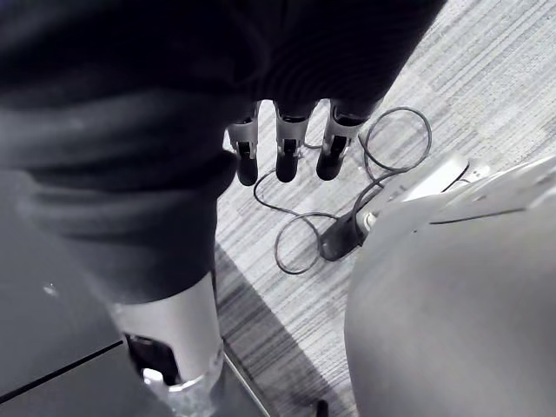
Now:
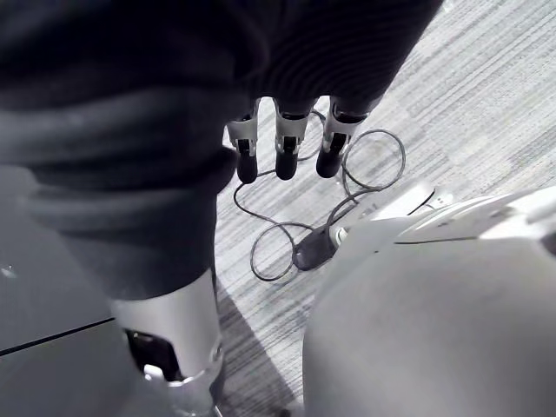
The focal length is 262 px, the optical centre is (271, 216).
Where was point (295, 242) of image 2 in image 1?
[320, 233]
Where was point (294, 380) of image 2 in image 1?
[328, 371]
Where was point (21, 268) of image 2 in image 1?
[57, 284]
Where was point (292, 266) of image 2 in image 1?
[318, 257]
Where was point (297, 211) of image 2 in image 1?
[319, 201]
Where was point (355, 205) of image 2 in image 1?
[381, 189]
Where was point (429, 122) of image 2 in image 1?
[454, 95]
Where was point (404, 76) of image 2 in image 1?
[423, 49]
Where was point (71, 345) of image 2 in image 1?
[115, 357]
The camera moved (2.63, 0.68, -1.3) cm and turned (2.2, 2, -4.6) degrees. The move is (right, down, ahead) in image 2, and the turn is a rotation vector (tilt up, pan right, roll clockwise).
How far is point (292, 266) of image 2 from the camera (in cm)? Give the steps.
In image 1: (318, 257)
Lens distortion: small
Corrected for the turn = (318, 257) rotated by (-2.2, -2, 4.6) degrees = (305, 270)
Disparity in x = 305 - 292 = 13 px
Pixels from centre = 305 - 271 = 34 px
Depth = (focal length * move right - pixels from centre * move ahead) / disparity = (262 * 2.63 - 34 * (-1.3)) / 13 = (689.06 - (-44.2)) / 13 = 733.26 / 13 = 56.4 cm
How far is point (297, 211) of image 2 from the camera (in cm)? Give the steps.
In image 1: (319, 201)
Lens distortion: small
Corrected for the turn = (319, 201) rotated by (-2.2, -2, 4.6) degrees = (310, 215)
Disparity in x = 310 - 297 = 13 px
Pixels from centre = 310 - 271 = 39 px
Depth = (focal length * move right - pixels from centre * move ahead) / disparity = (262 * 2.63 - 39 * (-1.3)) / 13 = (689.06 - (-50.7)) / 13 = 739.76 / 13 = 56.9 cm
